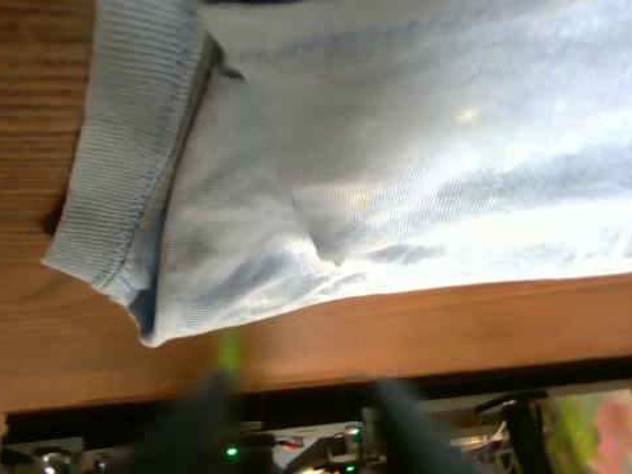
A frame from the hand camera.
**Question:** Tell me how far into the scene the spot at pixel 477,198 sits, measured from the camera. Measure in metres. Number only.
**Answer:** 0.109

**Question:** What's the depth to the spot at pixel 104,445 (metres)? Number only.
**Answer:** 0.289

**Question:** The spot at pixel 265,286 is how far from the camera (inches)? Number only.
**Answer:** 5.3

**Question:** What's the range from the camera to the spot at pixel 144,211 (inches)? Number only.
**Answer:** 4.3

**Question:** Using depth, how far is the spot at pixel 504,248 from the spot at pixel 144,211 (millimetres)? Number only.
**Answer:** 114

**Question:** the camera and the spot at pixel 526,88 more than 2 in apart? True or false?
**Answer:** true

